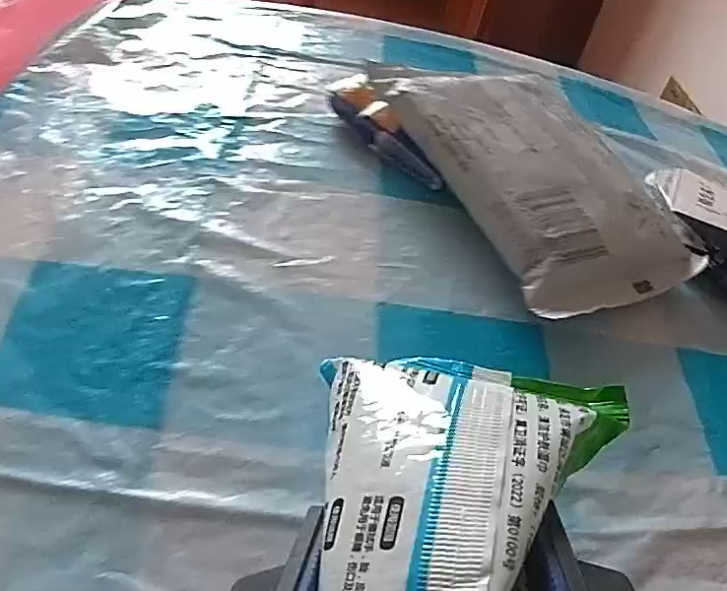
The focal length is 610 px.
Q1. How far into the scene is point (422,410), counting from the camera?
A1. I'd say 0.118 m.

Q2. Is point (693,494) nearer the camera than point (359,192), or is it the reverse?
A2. Point (693,494).

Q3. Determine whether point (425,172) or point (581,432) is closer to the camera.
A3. Point (581,432) is nearer the lens.

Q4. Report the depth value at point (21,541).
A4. Looks like 0.119 m.

